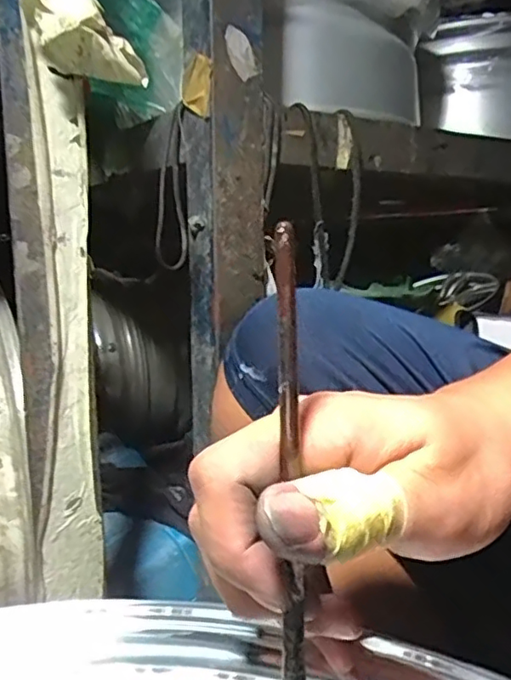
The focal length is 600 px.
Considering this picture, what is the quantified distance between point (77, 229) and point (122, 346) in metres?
0.794

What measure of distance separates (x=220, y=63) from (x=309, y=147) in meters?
0.101

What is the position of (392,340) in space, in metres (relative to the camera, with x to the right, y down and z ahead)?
(0.075, 0.000, 0.326)

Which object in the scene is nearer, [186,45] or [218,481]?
[218,481]

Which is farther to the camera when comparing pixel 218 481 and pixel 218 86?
pixel 218 86

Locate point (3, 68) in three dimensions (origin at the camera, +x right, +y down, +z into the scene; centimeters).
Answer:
(-14.6, -15.7, 34.8)

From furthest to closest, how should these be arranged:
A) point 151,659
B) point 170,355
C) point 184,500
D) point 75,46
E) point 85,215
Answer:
1. point 170,355
2. point 184,500
3. point 85,215
4. point 75,46
5. point 151,659

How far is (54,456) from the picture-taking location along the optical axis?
393 millimetres

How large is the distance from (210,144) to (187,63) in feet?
0.256

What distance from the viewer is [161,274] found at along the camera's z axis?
1.410 metres

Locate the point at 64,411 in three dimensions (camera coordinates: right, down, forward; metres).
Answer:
(-0.126, 0.047, 0.393)

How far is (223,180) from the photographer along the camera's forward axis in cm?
46.9

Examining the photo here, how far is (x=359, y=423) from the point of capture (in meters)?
0.186

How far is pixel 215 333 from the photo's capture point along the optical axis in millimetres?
488

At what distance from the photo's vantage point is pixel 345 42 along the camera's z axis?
66.3 cm

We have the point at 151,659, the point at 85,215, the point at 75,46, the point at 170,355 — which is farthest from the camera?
the point at 170,355

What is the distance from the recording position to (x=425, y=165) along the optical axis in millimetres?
602

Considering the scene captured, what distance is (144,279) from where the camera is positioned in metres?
1.376

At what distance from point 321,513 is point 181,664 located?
0.116m

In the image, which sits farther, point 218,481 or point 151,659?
point 151,659

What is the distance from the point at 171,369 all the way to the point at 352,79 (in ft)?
2.177

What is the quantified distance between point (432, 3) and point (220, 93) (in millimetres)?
438

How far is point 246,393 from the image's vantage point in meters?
0.336
